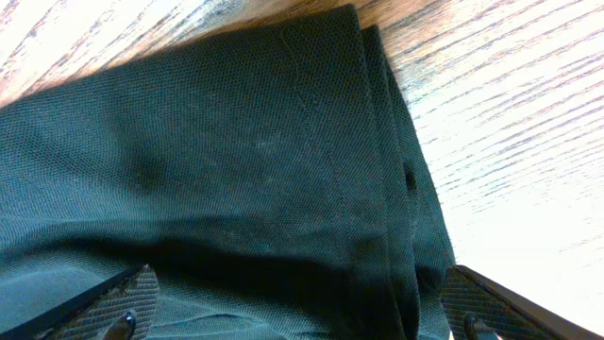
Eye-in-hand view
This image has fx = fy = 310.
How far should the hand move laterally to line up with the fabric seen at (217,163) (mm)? I'd say 31 mm left.
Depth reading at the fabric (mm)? Around 116 mm.
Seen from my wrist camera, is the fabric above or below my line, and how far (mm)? Shift 25 mm up to line up.
